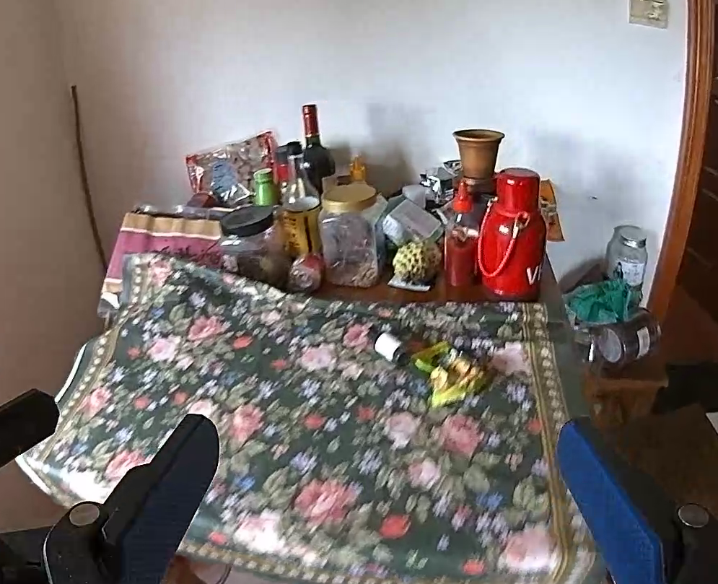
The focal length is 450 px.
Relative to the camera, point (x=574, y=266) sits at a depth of 0.996 m.
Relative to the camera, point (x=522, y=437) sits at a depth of 0.452 m.
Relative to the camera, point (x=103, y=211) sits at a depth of 1.155 m.
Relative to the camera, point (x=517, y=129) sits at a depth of 0.858 m.
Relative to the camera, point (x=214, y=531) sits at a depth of 0.402 m.
